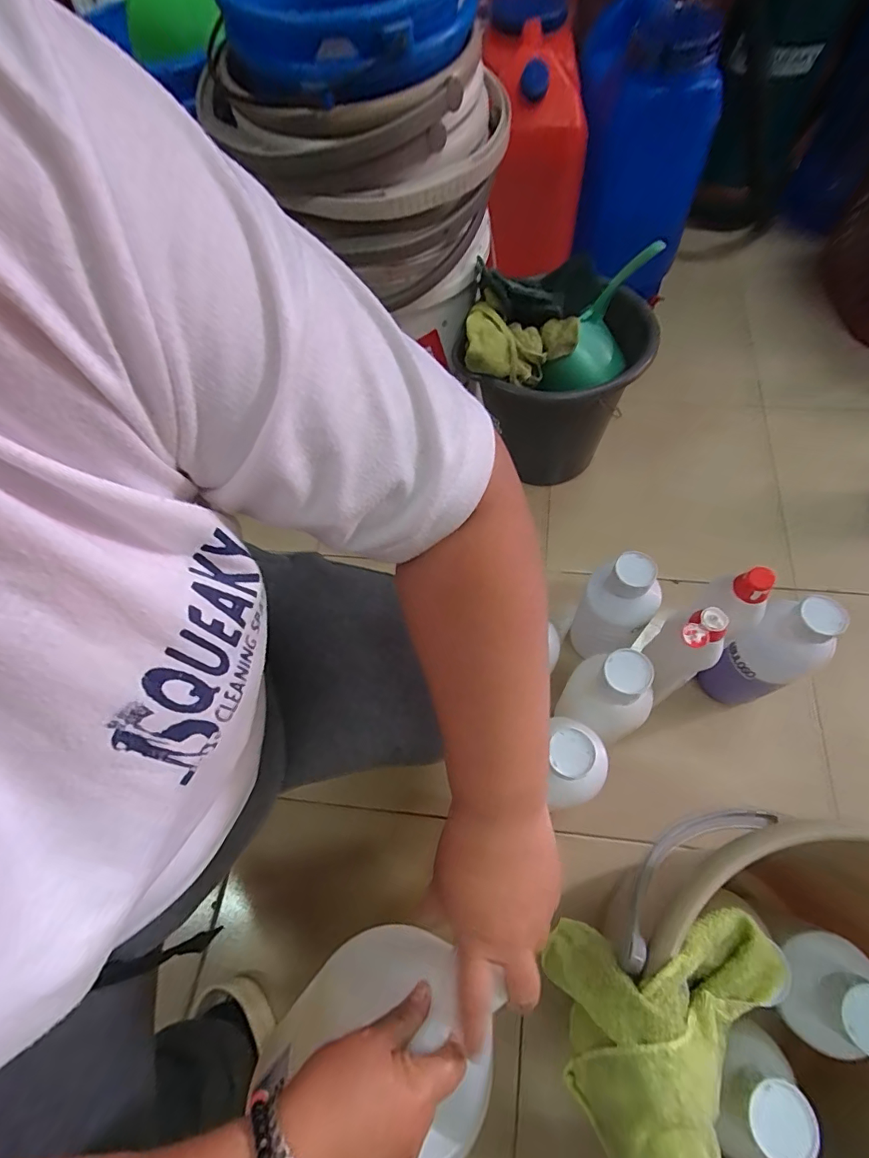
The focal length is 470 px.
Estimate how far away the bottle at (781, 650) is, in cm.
59.0
